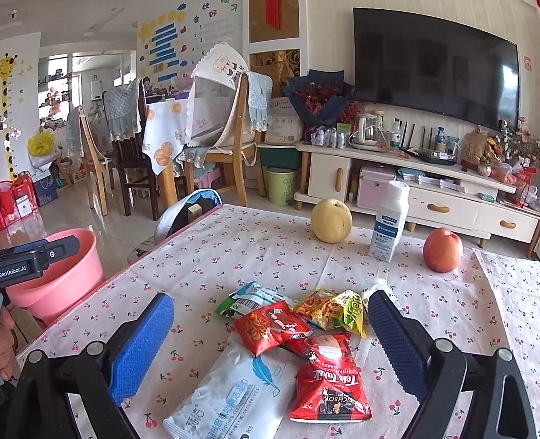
hey which is further back, the white wipes pack at (230, 399) or the surface at (227, 354) The surface at (227, 354)
What's the distance from my viewpoint to the surface at (379, 357)? 232 millimetres
From where the camera is, is the surface at (295, 143) the more distant one compared to the surface at (455, 243)? (Y/N) Y
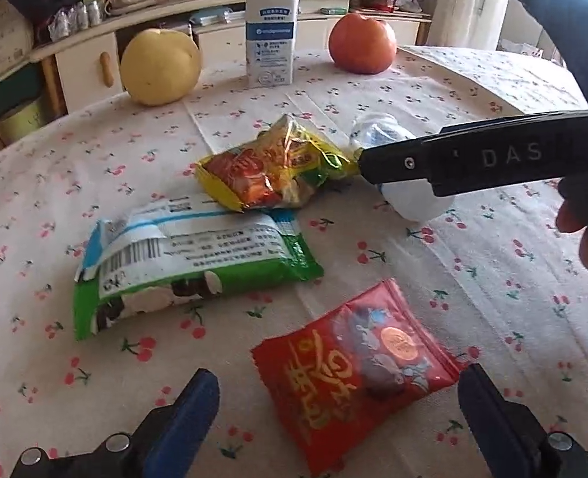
hey which is further back, the flat red sachet at (354, 367) or the green-and-white wrapper at (191, 261) The green-and-white wrapper
What's the distance from my viewpoint to the surface at (257, 108)? 290 millimetres
From where the camera is, is the surface at (408, 56) the more distant one compared to the surface at (350, 278)? (Y/N) Y
